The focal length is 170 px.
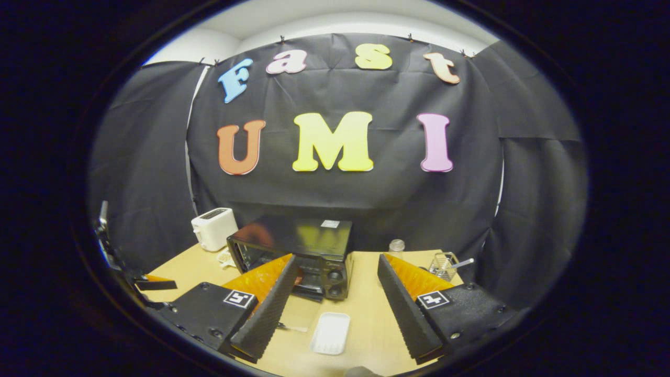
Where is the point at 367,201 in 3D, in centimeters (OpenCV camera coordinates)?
(14.0, 4.0, 72.6)

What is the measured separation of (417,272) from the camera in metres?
0.102

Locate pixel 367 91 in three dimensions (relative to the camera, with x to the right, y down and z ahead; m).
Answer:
(0.149, -0.539, 0.643)

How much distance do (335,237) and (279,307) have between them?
1.147 feet

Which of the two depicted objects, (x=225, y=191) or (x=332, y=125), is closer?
(x=332, y=125)

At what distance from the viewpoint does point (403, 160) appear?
668 mm

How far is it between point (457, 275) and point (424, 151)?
577 mm

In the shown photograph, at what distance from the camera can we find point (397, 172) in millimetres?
680

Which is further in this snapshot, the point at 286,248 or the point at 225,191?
the point at 225,191

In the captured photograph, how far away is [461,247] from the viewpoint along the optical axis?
2.251 ft

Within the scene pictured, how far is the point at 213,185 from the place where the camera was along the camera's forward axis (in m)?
0.838

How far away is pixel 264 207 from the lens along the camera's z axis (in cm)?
80.6

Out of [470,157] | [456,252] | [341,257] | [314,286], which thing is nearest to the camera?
[341,257]

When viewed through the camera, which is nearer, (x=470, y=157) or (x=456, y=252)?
(x=470, y=157)

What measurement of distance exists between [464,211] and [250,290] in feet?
2.955

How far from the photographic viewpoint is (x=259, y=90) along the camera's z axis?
0.667 m

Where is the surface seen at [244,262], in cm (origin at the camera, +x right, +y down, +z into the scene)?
(-27.8, 23.9, 41.6)

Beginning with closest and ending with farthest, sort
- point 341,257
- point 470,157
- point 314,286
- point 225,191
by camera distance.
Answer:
point 341,257
point 314,286
point 470,157
point 225,191

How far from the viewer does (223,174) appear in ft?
2.678

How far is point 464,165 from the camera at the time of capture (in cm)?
61.5

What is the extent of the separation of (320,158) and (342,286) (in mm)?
591

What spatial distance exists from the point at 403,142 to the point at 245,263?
794mm

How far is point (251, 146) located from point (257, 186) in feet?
0.777
